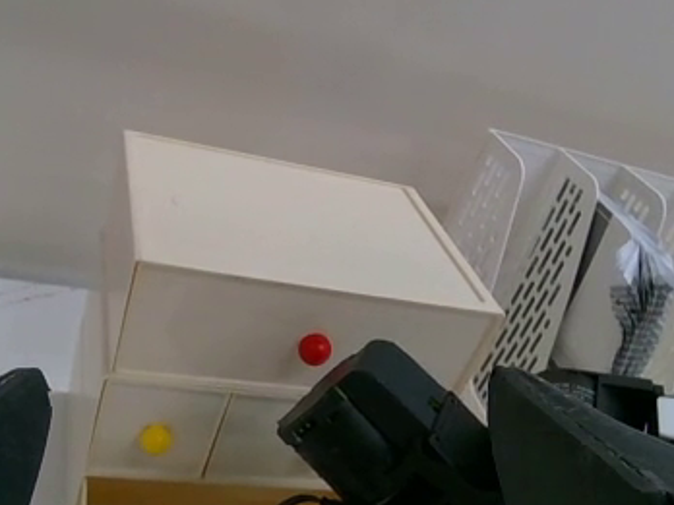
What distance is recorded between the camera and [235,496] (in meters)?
0.50

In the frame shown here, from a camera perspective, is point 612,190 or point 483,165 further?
point 612,190

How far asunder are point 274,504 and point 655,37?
0.63 metres

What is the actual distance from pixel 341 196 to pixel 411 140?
0.28 meters

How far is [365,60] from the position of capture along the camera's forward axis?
0.74 meters

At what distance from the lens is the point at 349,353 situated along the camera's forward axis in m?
0.45

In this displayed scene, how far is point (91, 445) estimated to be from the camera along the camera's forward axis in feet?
1.44

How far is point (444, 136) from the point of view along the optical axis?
31.98 inches

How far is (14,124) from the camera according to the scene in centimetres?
68.1

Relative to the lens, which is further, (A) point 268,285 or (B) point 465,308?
(B) point 465,308

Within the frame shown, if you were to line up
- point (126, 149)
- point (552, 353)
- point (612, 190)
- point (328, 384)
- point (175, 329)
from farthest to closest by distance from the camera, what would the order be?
point (612, 190) → point (552, 353) → point (126, 149) → point (175, 329) → point (328, 384)

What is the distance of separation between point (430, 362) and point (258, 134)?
36.0 centimetres

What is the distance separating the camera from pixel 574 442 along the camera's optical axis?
10.2cm

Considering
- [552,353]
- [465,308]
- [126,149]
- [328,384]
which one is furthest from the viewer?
[552,353]

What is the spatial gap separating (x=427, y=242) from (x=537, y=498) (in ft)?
1.35

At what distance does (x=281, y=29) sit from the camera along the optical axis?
707mm

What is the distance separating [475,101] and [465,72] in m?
0.04

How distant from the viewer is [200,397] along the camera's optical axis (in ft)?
1.45

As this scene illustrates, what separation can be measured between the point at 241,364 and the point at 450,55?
0.45m

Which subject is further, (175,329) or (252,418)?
(252,418)

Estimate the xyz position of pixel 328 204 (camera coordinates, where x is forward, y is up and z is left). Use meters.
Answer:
(0.525, 0.033, 0.007)

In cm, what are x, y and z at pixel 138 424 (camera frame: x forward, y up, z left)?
(44.0, -10.3, 11.8)

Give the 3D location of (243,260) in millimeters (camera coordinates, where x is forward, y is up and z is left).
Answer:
(422, -5, 53)
